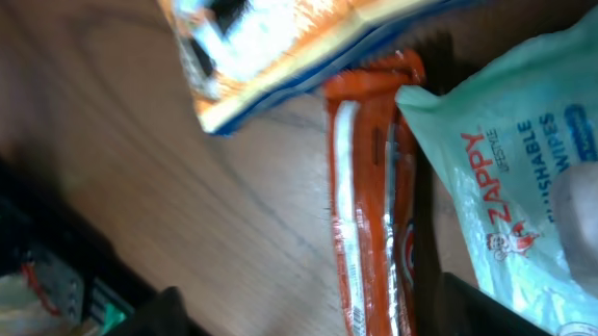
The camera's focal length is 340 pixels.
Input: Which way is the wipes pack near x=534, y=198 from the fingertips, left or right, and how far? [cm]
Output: right 7.4 centimetres
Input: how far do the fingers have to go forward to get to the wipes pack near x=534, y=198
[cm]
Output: 2.3 centimetres
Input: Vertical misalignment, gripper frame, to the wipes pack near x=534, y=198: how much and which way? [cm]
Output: up 2.4 centimetres
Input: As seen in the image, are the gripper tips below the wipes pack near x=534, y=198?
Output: yes
